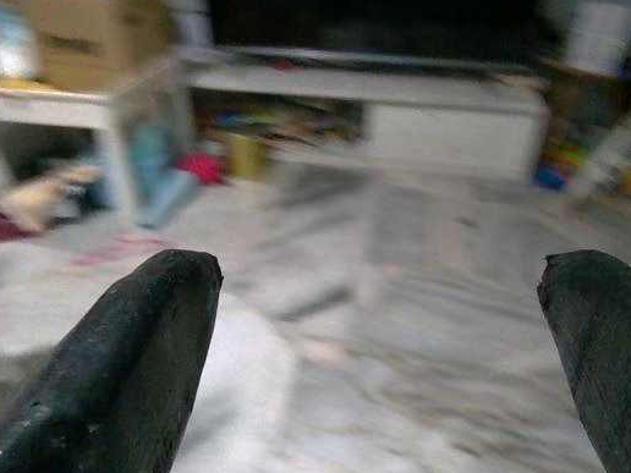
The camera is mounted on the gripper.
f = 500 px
Tell me the distance between the camera and pixel [317, 419]. Report lengths in centimetres.
Answer: 93.1
Would you say pixel [402, 467] sits under 58 centimetres away from the camera? Answer yes or no.
Answer: No
Judging by depth only, is pixel [607, 445] nearer to the viewer than pixel [332, 396]? Answer yes or no.
Answer: Yes
distance from camera to pixel [588, 301], in centimetres?
Answer: 8.0
Please verify whether the lens is less than 4 centimetres from pixel [162, 460]. Answer yes or no.
Answer: No
What distance is pixel [420, 386] from the camera at, in centimetres?
Answer: 98.2
